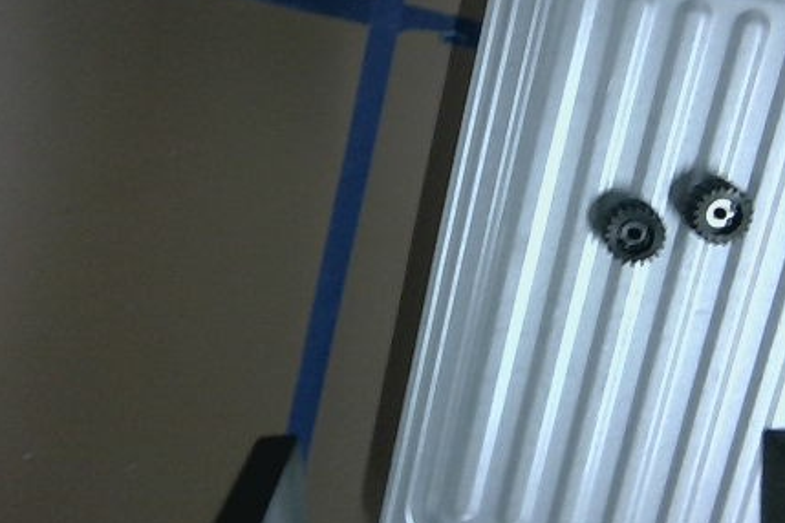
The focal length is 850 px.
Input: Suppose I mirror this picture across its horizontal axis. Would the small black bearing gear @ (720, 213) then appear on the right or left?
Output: right
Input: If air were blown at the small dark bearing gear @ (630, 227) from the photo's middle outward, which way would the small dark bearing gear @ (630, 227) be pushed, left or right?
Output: right
